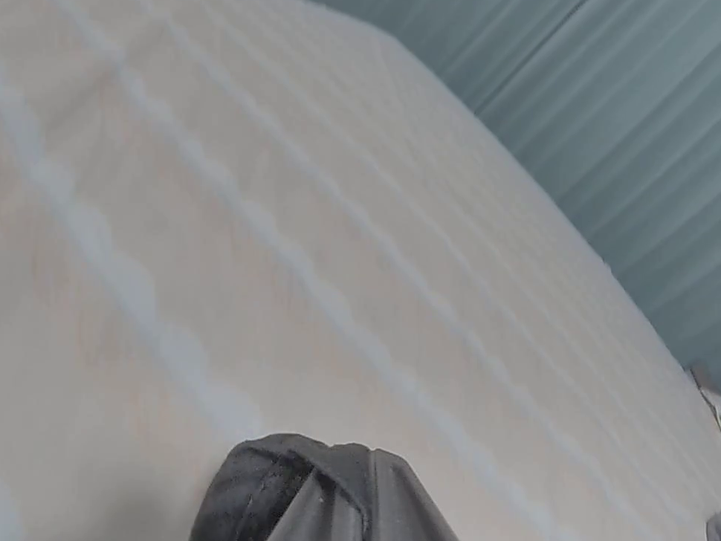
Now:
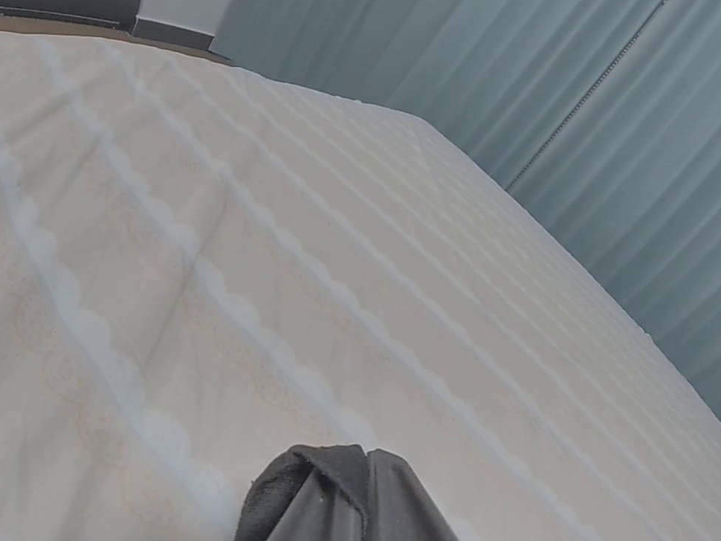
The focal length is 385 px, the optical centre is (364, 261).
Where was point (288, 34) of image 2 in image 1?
out of view
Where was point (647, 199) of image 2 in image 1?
[618, 132]
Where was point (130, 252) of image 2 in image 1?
[59, 52]
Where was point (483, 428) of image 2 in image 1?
[408, 259]
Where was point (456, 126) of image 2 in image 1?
[428, 48]
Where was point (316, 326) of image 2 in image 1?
[234, 133]
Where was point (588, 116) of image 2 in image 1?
[563, 44]
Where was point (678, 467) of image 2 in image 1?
[629, 371]
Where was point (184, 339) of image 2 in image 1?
[95, 114]
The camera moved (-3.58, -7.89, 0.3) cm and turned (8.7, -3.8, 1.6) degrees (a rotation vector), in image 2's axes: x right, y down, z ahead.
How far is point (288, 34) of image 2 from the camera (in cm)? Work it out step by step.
Same point in image 1: out of view, so can't triangulate
Depth by eye ≈ 159.1 cm
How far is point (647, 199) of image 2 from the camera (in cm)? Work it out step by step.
Same point in image 1: (618, 132)
Lens distortion: too large to triangulate
Depth by eye ≈ 108.9 cm
